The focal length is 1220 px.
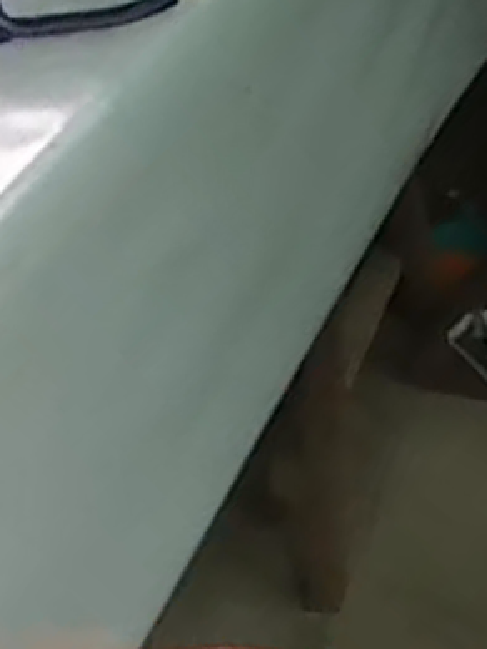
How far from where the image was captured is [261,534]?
1.382m

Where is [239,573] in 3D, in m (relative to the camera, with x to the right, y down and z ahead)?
(-0.005, 0.287, 1.399)

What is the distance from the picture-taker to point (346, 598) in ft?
4.526

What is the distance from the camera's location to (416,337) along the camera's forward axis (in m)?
1.736

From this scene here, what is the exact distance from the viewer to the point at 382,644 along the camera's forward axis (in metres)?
1.380

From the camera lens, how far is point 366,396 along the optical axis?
5.512 ft

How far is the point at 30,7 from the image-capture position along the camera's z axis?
27.53 inches

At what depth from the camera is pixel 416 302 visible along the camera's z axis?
1835 mm

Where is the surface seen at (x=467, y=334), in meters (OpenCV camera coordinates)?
(0.334, 0.015, 1.804)

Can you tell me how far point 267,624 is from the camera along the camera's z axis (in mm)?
1404

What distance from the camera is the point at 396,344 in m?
1.724

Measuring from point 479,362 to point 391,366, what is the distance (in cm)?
14.0

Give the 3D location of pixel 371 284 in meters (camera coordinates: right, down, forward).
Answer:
(0.156, -0.048, 1.489)
